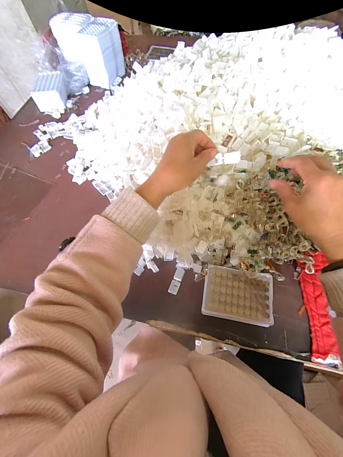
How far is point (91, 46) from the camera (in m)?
0.704
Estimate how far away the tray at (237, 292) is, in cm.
41.0
